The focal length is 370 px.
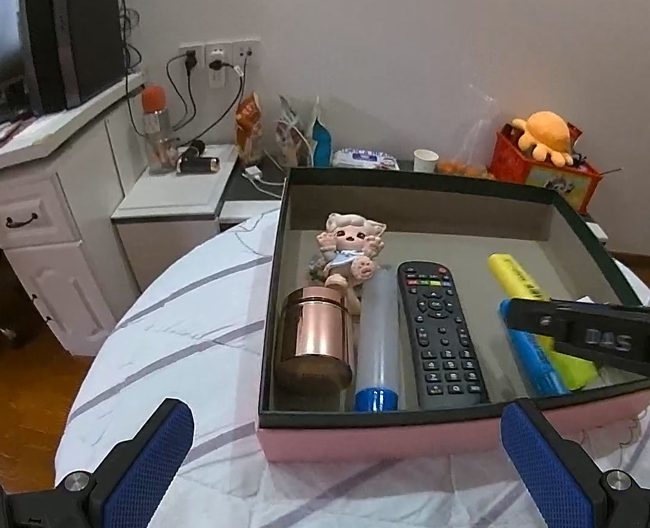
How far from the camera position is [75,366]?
993 mm

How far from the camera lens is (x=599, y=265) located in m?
0.267

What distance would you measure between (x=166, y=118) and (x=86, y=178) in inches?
11.96

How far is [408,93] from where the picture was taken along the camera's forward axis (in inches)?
41.07

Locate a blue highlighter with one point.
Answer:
[532, 353]

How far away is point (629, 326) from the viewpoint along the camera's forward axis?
0.096 meters

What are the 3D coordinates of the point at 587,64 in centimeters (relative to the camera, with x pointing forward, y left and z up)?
(90.6, -87.7, 71.3)

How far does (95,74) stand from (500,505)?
43.93 inches

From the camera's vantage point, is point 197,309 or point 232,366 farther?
point 197,309

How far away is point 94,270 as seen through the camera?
0.795 meters

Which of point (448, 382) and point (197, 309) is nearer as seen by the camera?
point (448, 382)

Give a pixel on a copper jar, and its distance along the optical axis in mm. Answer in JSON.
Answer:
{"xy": [314, 338], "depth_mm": 201}

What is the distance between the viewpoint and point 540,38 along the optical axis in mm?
879

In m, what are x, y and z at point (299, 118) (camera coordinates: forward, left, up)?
(0.987, 0.073, 0.406)

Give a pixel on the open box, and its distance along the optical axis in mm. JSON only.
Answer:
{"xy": [384, 435], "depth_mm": 167}

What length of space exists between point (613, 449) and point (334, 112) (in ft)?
3.620

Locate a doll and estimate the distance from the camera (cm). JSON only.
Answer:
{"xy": [350, 253], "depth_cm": 26.4}

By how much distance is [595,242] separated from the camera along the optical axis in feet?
0.898

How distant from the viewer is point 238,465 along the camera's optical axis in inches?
7.26

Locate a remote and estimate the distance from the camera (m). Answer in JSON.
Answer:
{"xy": [438, 332], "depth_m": 0.241}

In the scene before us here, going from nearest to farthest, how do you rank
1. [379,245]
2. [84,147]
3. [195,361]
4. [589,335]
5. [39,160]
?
[589,335]
[195,361]
[379,245]
[39,160]
[84,147]

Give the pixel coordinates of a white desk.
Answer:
[20, 156]

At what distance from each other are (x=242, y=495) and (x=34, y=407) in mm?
1177
